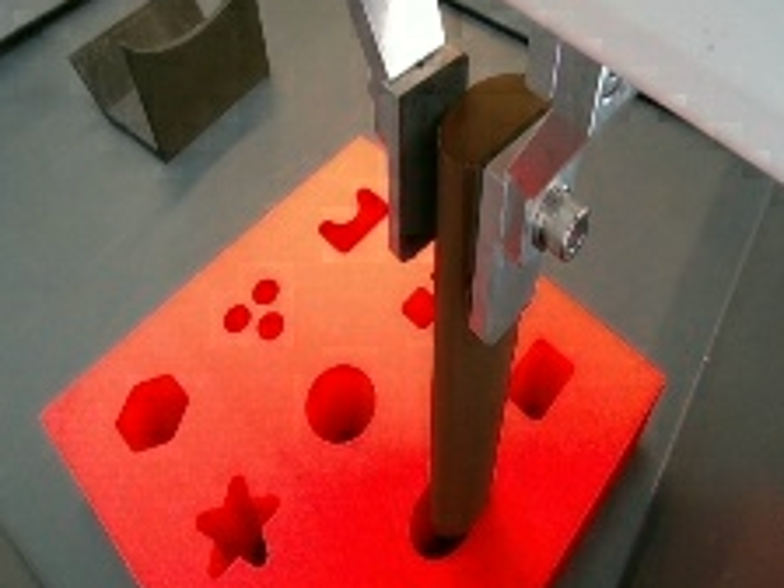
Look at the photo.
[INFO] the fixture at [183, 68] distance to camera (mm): 423
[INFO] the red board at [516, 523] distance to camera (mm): 248
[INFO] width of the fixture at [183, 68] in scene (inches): 5.8
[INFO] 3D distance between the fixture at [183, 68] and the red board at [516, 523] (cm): 36.9
